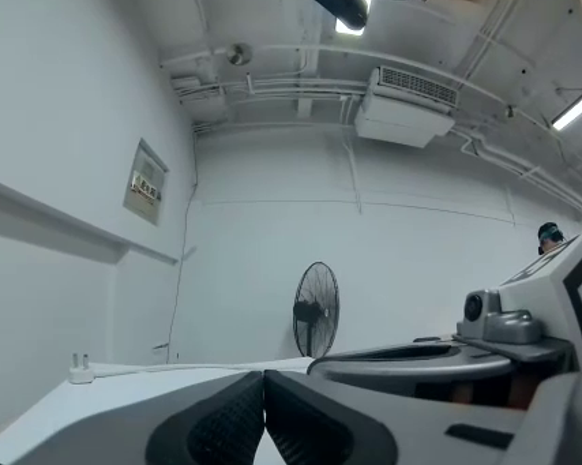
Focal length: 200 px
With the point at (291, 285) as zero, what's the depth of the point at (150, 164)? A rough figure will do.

-0.4m

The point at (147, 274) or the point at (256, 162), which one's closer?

The point at (147, 274)

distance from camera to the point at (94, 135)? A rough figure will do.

0.8m

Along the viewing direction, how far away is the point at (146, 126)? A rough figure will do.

1.3m

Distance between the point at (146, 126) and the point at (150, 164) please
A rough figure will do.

0.3m

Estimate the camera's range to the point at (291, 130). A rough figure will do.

2.3m

